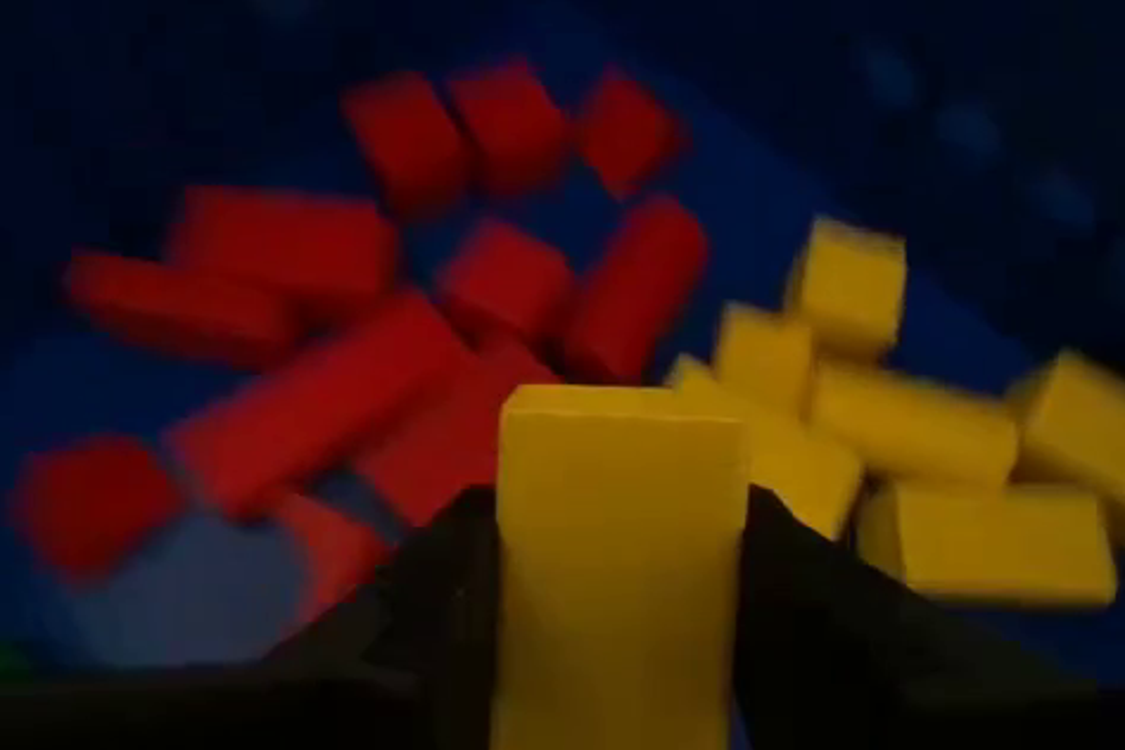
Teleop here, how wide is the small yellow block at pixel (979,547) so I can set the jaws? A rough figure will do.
The small yellow block at pixel (979,547) is approximately 3cm in width.

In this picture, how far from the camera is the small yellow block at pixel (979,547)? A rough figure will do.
Measured from the camera, the small yellow block at pixel (979,547) is 21cm away.

